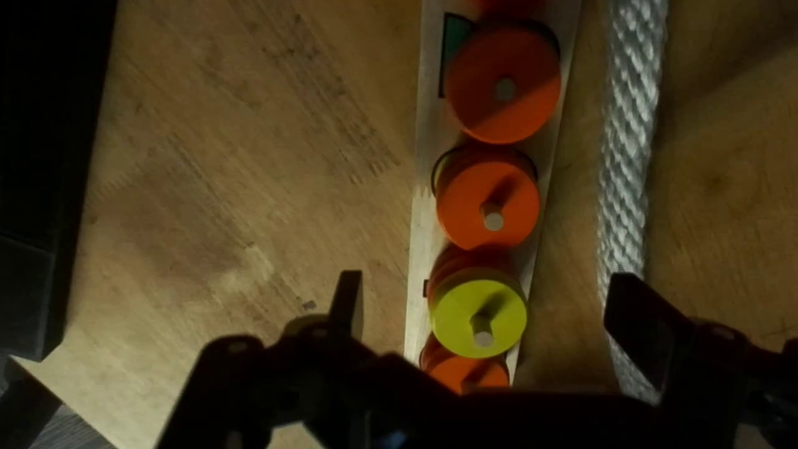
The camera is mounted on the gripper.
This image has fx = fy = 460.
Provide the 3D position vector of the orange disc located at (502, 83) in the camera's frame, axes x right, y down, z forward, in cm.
(3.2, -4.5, 14.3)
